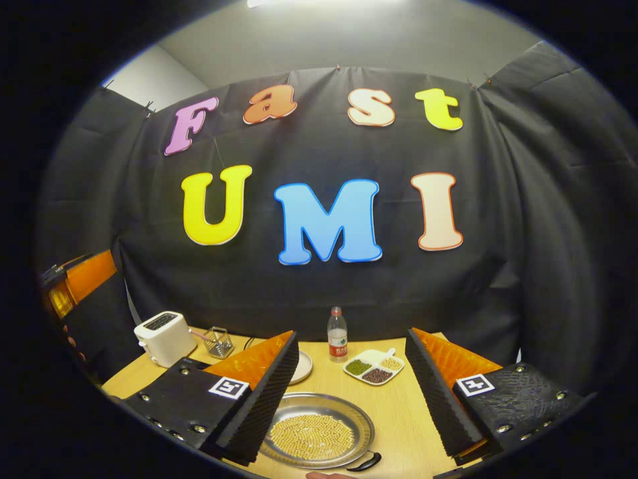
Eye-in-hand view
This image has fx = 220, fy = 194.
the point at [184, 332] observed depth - 24 inches.
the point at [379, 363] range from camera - 21 inches.
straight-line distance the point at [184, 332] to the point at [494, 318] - 47 inches.
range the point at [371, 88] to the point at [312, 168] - 19 inches.
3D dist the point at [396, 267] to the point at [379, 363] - 15 inches.
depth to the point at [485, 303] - 24 inches.
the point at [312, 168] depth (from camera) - 28 inches.
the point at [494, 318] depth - 23 inches.
